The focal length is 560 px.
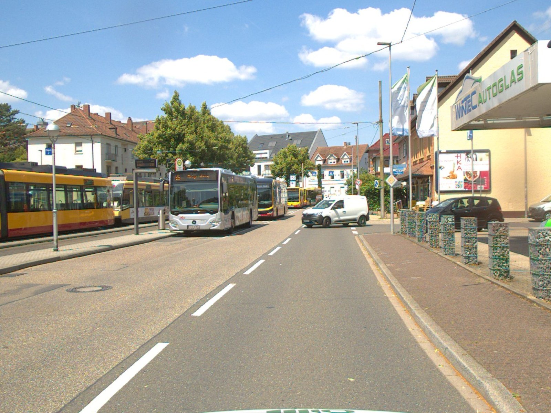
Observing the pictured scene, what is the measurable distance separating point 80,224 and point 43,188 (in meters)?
4.02

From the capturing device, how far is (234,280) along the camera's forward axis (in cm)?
1082

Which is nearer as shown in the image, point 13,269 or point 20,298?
point 20,298

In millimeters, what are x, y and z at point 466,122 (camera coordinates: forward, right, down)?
(16951, 5843, -2460)

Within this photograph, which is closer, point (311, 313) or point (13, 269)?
point (311, 313)

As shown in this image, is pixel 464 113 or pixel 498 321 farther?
pixel 464 113

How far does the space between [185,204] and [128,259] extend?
1132 centimetres

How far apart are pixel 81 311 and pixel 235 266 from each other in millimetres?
5576

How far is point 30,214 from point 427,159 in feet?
91.9

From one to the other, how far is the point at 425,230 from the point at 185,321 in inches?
549

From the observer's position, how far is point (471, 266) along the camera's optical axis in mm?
11577

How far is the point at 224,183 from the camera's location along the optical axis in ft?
83.2

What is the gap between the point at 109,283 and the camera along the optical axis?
10.5 metres

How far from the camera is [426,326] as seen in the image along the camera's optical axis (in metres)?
6.86

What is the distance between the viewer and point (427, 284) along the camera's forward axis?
9.69m

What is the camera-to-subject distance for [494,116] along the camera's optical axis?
18.0 meters

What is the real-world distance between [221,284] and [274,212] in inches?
1366

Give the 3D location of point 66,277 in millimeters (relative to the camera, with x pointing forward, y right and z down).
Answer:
(11441, -4286, 1387)

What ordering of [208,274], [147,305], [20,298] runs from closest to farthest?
[147,305] < [20,298] < [208,274]

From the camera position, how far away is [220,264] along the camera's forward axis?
13.4m

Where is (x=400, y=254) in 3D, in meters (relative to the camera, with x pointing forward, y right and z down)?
(15.10, 3.40, 1.25)

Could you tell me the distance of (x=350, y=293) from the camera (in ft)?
30.7

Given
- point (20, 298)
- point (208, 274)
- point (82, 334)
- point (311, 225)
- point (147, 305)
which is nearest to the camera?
point (82, 334)
